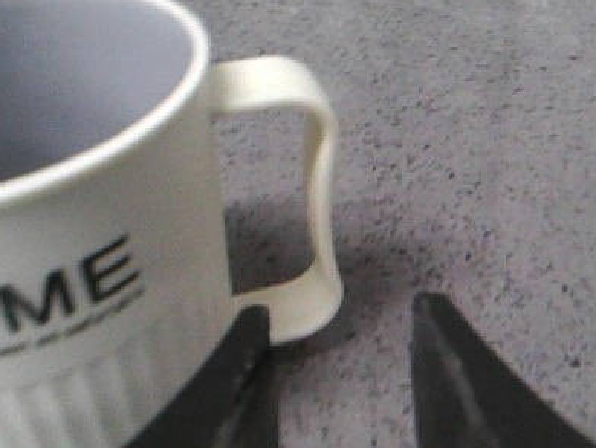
1. By what amount is point <500, 295> deeper than point <61, 106>?
[A] 7.8cm [B] 15.5cm [C] 4.0cm [D] 30.6cm
C
2. What is the depth value of point <255, 84>?
[A] 15.2cm [B] 31.3cm [C] 64.2cm
A
3. Is point <323, 431> at a shallower depth than point <165, 435>?
[A] Yes [B] No
B
4. At what distance from the camera does point <191, 127> appear?
[A] 13.4cm [B] 9.2cm [C] 19.4cm
A
